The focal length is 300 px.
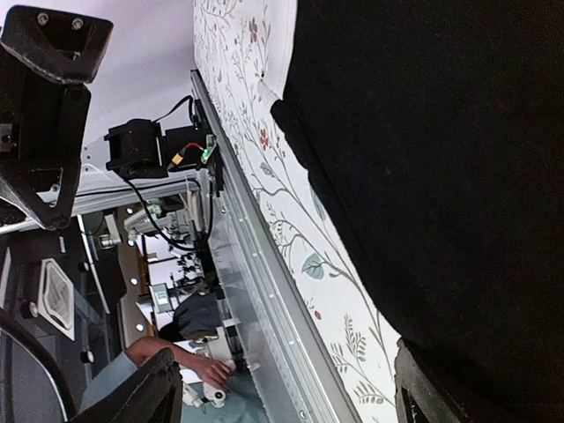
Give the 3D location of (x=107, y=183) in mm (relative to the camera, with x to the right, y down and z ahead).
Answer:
(-443, -65, 665)

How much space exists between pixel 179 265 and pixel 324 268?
13.133 feet

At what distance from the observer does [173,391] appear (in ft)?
0.278

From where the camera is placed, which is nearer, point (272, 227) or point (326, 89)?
point (326, 89)

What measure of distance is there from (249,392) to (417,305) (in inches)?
35.35

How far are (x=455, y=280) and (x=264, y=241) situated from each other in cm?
22.1

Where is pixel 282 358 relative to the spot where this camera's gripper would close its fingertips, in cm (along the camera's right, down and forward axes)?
(-0.2, 9.4, 17.9)

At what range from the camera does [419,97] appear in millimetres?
64

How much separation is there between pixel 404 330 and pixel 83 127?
21.2 cm

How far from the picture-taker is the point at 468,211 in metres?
0.059

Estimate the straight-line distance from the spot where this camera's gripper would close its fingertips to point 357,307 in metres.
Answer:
0.047

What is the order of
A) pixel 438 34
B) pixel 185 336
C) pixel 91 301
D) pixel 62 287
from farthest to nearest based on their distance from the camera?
pixel 91 301 → pixel 62 287 → pixel 185 336 → pixel 438 34

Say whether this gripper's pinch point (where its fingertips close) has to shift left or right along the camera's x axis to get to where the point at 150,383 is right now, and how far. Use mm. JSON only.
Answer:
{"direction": "left", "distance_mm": 40}

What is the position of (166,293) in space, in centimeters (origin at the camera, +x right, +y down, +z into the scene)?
(-151.5, 107.8, 358.5)

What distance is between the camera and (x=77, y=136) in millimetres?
165

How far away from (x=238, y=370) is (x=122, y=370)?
1.357 ft

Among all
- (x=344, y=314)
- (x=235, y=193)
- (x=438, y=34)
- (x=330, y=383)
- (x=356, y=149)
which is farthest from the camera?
(x=235, y=193)

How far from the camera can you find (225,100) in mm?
300

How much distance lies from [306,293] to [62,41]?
0.209m

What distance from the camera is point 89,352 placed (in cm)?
340.1

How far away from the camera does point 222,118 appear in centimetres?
32.6

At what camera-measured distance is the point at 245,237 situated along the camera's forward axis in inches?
13.18

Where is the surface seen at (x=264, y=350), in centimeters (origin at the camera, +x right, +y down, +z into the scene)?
(-2.5, 18.8, 37.1)

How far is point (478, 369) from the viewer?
0.201 feet

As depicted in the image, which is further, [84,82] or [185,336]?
[185,336]

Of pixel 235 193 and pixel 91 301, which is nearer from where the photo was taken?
pixel 235 193

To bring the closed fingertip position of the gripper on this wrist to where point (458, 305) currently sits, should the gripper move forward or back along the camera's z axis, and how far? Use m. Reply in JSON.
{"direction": "back", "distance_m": 0.027}
